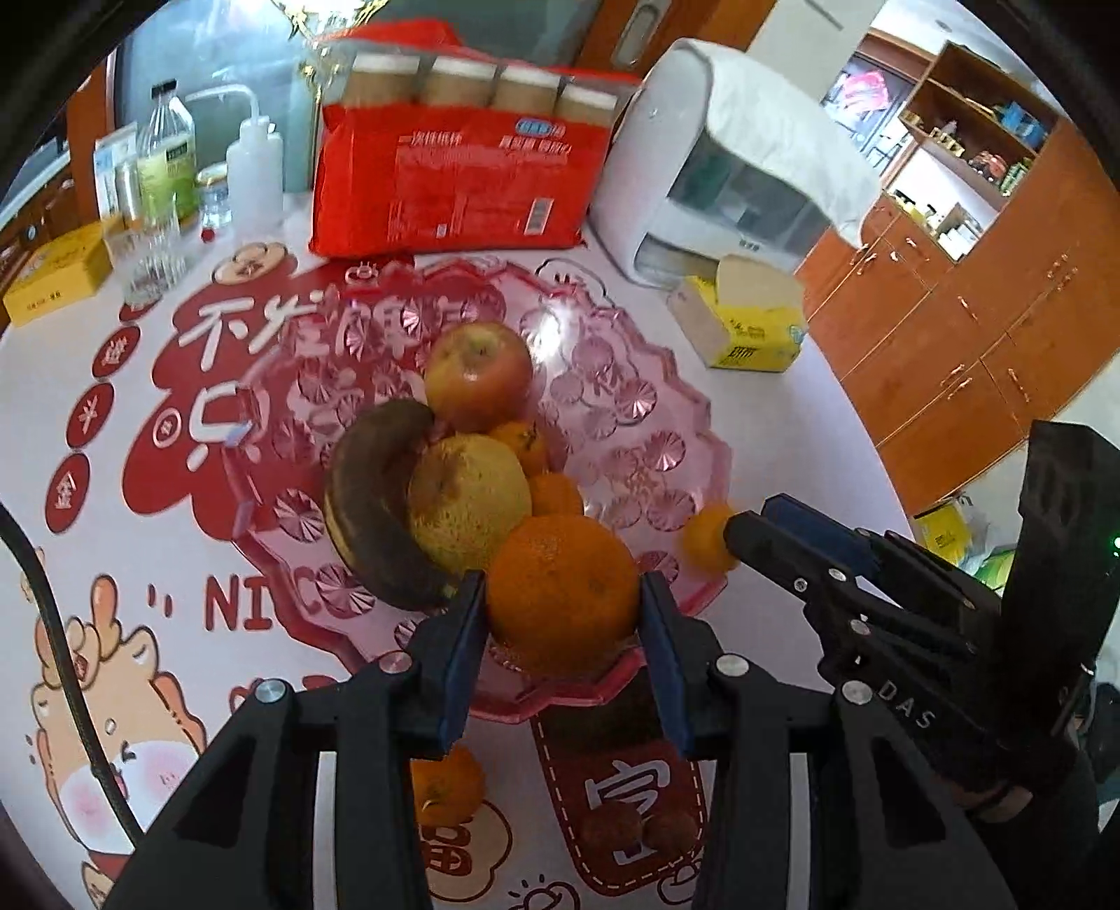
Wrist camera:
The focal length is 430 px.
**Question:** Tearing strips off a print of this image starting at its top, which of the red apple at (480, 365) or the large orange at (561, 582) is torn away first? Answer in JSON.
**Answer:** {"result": "the red apple"}

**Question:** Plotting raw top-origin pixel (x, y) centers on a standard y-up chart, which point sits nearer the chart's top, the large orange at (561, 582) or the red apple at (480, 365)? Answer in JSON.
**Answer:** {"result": "the large orange"}

